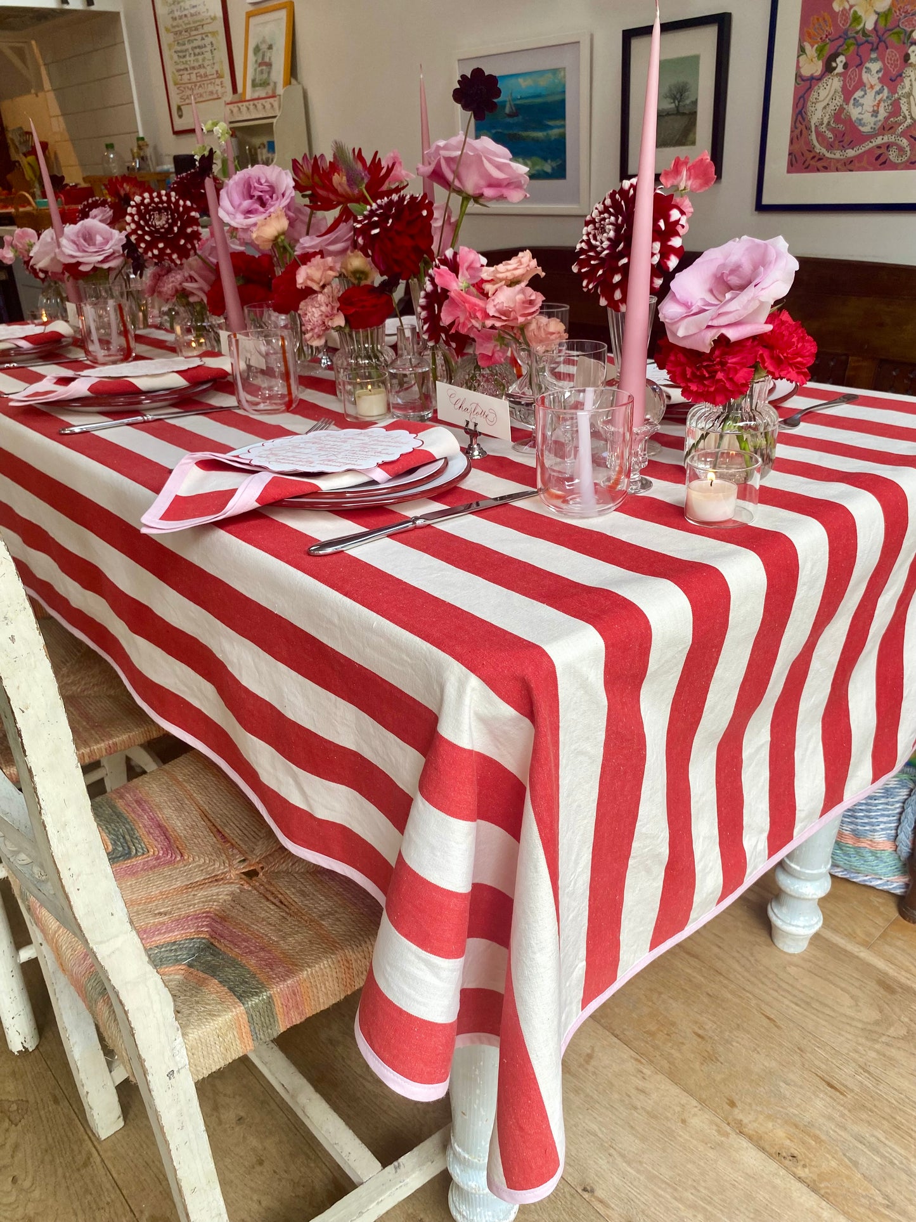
(1) Checking: how far is the pink taper candle near (220, 245) from my camera right now?
[1] 123.4 cm
[2] 17.2 cm
[3] 64.0 cm
[4] 33.2 cm
Solution: 1
(2) Checking: how far is the drinking glass tumbler near (584, 450) from my camera right now?
[1] 121.9 cm
[2] 86.8 cm
[3] 171.3 cm
[4] 240.6 cm
Solution: 2
(3) Checking: how far is the silver knife near (414, 522) from my camera right now?
[1] 180.0 cm
[2] 88.0 cm
Solution: 2
(4) Checking: how far is the striped napkin near (260, 489) from my camera right now?
[1] 53.0 cm
[2] 88.8 cm
Solution: 2
(5) Checking: how far is pixel (854, 933) from my camera right now?
[1] 44.4 cm
[2] 76.1 cm
[3] 130.2 cm
Solution: 3
